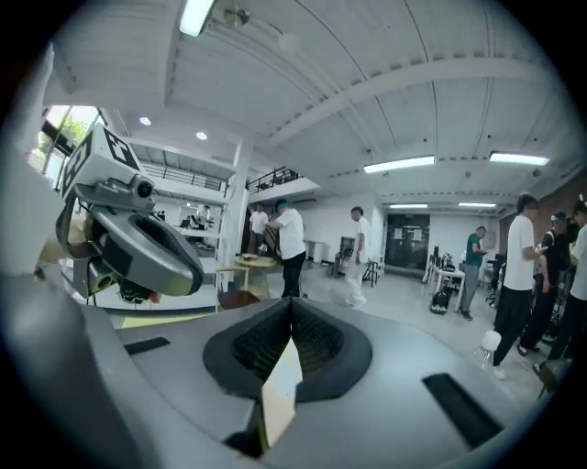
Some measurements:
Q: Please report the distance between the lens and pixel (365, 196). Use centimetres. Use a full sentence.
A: Pixel (365, 196) has a depth from the camera of 421.2 centimetres.
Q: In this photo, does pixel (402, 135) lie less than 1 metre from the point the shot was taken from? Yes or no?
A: No.
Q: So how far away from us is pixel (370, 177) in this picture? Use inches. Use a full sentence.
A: Seen from the camera, pixel (370, 177) lies at a depth of 128.3 inches.
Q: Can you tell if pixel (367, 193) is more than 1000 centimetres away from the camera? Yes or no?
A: No.
